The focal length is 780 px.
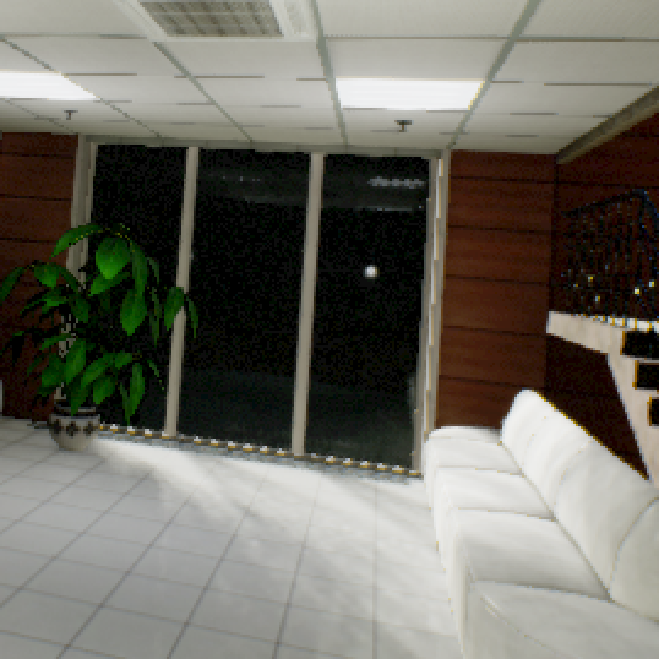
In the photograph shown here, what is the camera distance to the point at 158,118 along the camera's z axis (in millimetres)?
7120

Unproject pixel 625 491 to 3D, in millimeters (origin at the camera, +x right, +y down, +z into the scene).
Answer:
(1380, 736, 4446)

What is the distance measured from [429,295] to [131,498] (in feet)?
12.1

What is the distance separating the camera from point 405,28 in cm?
407

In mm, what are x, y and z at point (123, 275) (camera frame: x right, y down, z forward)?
(-2002, -520, 7377)

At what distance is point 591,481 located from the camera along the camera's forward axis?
193 inches

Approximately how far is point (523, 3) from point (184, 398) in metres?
6.09

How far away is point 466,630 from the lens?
4.21 meters

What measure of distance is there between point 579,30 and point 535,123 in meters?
2.56

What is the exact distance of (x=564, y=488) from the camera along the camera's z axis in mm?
5233

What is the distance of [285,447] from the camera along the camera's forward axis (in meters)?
8.73

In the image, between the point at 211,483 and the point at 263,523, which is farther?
the point at 211,483

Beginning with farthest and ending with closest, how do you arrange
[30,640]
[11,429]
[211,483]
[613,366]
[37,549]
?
1. [11,429]
2. [211,483]
3. [613,366]
4. [37,549]
5. [30,640]

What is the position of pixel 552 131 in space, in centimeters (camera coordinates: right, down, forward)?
(180, -170, 690)

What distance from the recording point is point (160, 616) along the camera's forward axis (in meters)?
4.60

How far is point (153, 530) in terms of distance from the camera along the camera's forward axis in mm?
5893

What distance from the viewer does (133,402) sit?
728 centimetres

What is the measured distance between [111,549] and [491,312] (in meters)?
4.52

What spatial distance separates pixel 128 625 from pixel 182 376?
4472 millimetres

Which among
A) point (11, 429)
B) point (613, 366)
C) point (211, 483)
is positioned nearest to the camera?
point (613, 366)

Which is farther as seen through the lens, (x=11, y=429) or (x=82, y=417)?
(x=11, y=429)

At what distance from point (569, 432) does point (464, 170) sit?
3.37 metres

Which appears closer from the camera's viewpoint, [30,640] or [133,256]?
[30,640]
